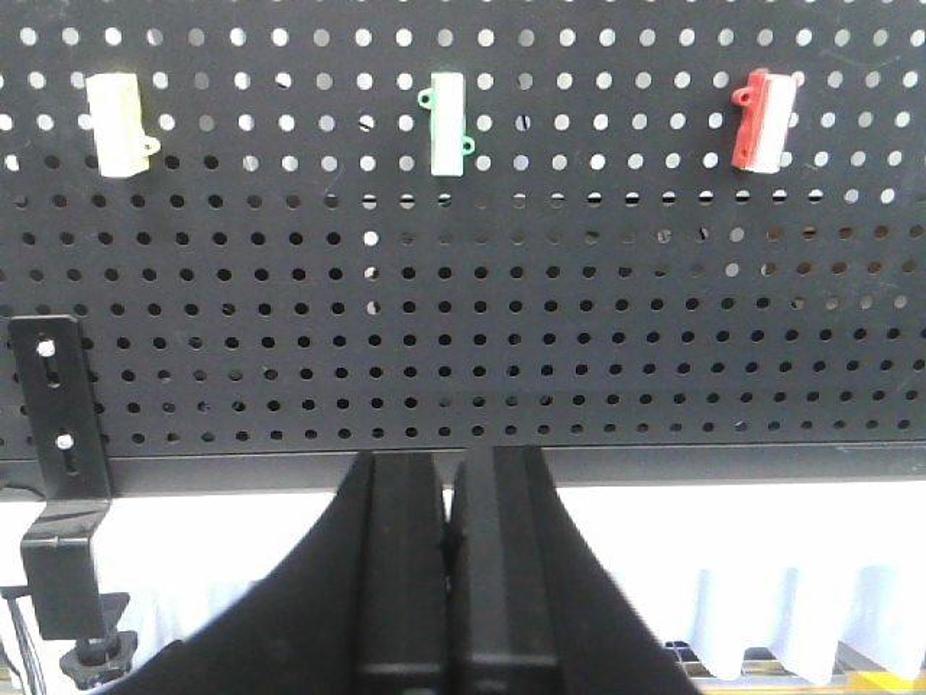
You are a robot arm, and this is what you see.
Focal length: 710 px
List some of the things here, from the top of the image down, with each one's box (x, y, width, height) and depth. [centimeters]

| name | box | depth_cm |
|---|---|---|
| black perforated metal panel | [0, 0, 926, 456] | 30.0 |
| red plastic clip | [732, 70, 72, 104] | 27.6 |
| yellow plastic clip | [85, 72, 76, 106] | 27.3 |
| black metal bracket | [10, 316, 125, 372] | 31.9 |

